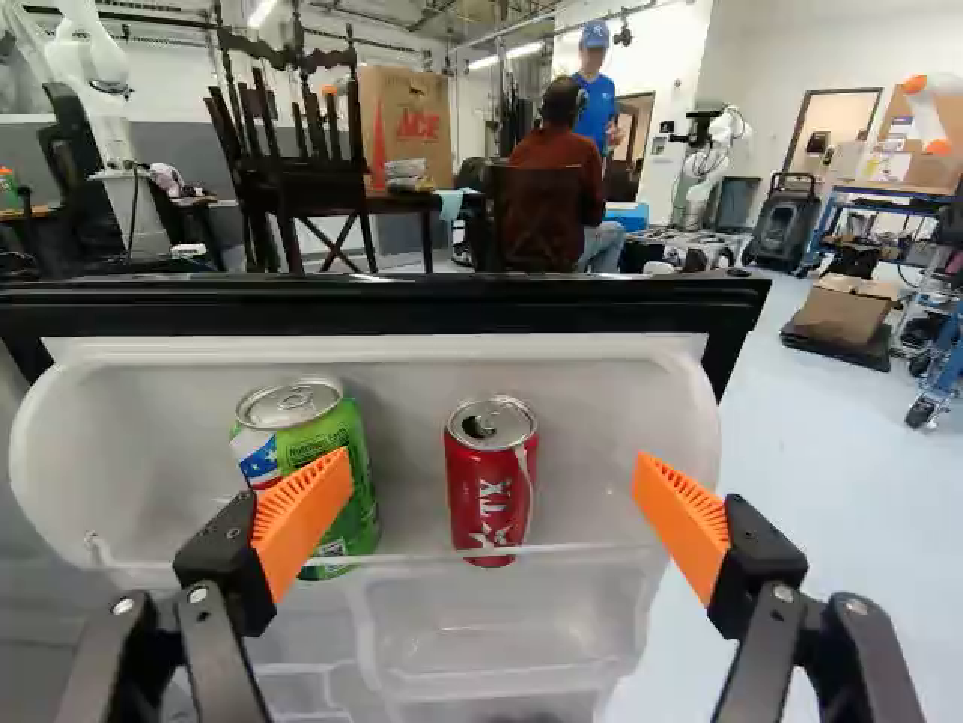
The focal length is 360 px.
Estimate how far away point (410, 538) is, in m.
0.25
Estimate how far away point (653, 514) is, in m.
0.16
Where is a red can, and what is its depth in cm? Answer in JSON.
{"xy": [489, 433], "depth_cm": 20.6}
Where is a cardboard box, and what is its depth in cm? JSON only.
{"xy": [844, 309], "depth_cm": 202.5}
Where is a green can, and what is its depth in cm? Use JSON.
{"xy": [289, 425], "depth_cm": 17.4}
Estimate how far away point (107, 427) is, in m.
0.21
